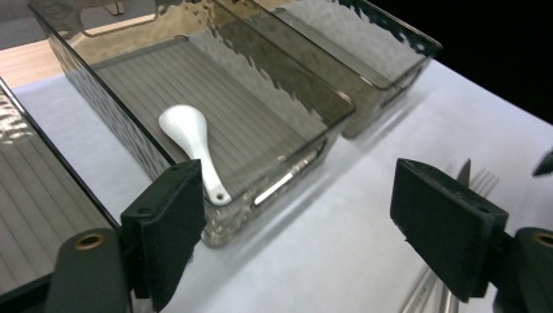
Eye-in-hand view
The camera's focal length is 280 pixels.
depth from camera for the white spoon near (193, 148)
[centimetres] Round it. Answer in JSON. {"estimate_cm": 25}
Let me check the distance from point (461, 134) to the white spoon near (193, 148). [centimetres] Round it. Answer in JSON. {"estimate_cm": 34}
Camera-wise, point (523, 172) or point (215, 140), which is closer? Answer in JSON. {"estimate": "point (215, 140)"}
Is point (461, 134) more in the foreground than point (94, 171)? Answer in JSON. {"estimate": false}
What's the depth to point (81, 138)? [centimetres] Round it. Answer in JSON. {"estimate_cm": 26}
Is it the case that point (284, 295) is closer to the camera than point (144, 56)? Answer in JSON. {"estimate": true}
